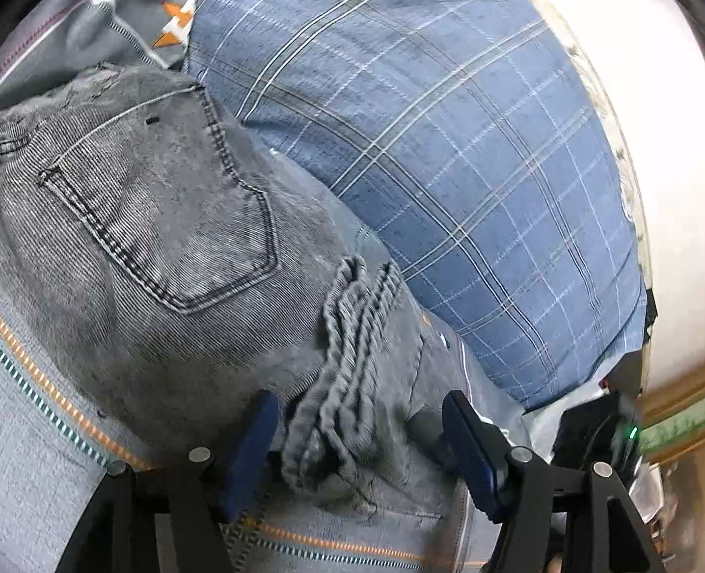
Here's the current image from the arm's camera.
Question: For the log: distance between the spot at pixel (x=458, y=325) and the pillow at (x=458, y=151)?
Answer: 245 millimeters

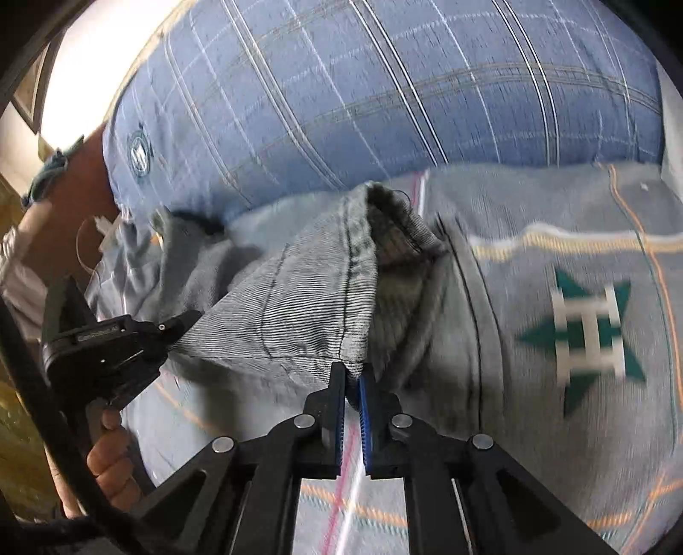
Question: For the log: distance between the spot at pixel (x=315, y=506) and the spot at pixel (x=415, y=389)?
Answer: 113 millimeters

